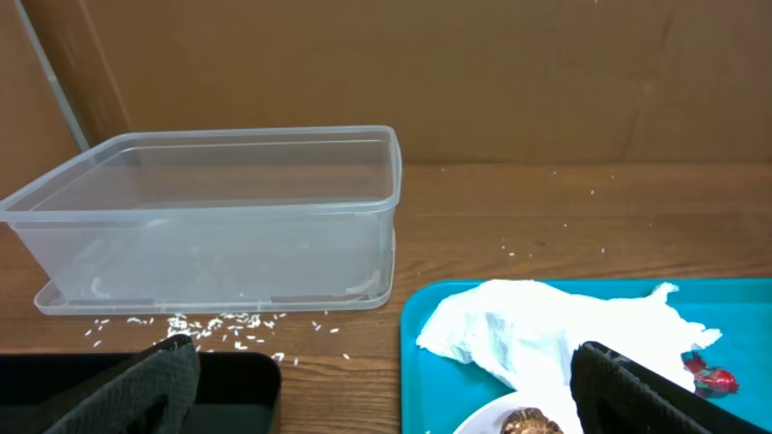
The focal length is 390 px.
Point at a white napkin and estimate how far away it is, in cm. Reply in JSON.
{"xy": [510, 326], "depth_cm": 26.4}
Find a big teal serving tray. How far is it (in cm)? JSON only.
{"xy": [449, 387], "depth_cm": 26.8}
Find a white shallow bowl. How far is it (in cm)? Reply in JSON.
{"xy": [553, 402], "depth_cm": 23.9}
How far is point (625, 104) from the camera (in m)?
0.552
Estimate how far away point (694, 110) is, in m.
0.551
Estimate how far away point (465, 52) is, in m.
0.528
